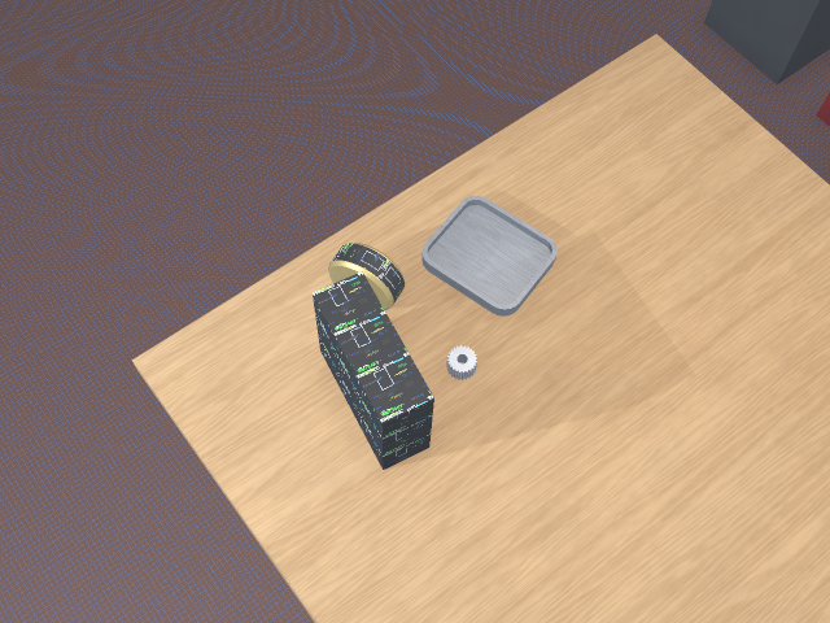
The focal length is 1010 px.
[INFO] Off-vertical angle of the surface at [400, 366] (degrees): 90
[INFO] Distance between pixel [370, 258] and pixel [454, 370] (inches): 6.1
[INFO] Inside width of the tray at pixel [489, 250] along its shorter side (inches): 4.2
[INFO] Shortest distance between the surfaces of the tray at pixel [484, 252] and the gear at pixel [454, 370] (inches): 2.4
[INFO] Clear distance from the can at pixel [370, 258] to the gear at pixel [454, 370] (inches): 3.2
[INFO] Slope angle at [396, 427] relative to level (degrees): 90
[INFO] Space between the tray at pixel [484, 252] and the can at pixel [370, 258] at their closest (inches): 1.9
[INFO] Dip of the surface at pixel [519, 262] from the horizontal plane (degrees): 0
